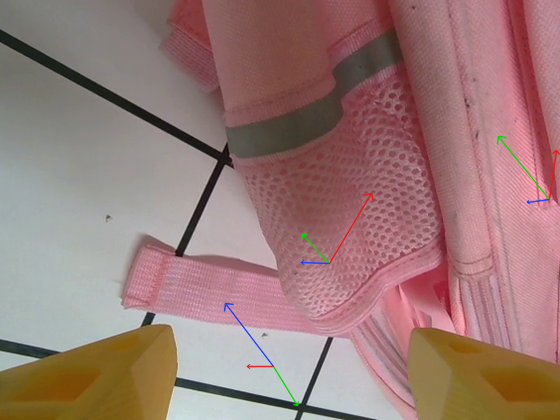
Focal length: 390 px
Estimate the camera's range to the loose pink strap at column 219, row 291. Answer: Roughly 7.3 inches
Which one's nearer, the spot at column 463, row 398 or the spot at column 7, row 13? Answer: The spot at column 463, row 398
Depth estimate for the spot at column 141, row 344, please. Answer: Roughly 3.2 inches
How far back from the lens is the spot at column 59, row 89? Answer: Roughly 5.8 inches
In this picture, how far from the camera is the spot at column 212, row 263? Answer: Roughly 7.2 inches
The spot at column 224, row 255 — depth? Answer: Roughly 7.3 inches
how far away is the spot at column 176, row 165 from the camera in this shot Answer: Roughly 6.7 inches
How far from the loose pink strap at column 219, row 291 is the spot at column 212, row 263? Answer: Roughly 0.5 inches
